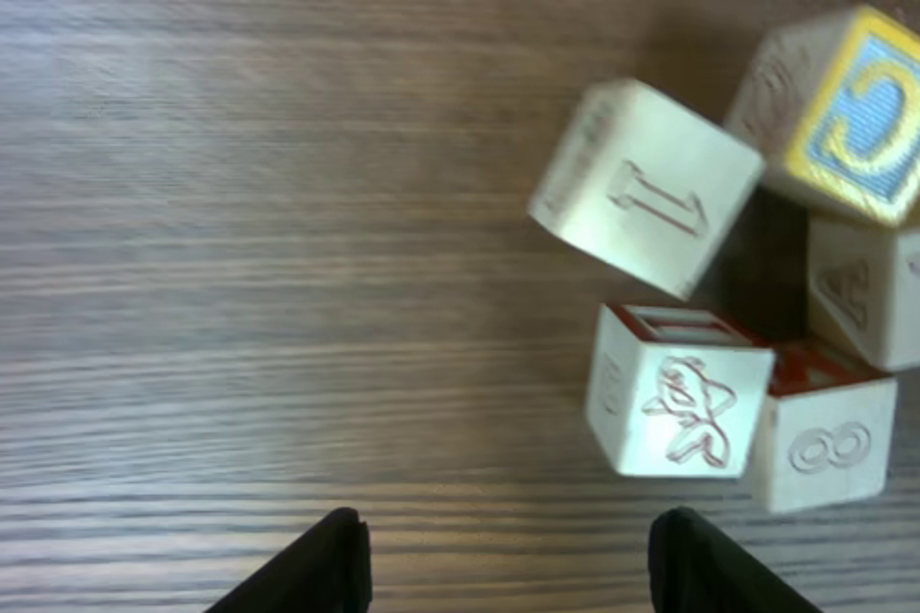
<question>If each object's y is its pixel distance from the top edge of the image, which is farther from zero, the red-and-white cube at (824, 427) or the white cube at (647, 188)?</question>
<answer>The red-and-white cube.</answer>
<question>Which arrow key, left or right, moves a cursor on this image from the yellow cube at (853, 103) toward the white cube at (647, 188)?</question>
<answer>Left.</answer>
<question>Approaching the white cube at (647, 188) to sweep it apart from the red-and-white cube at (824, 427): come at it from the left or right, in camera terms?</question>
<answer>Right.</answer>
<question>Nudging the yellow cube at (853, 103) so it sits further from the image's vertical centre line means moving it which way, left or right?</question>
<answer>Right.</answer>
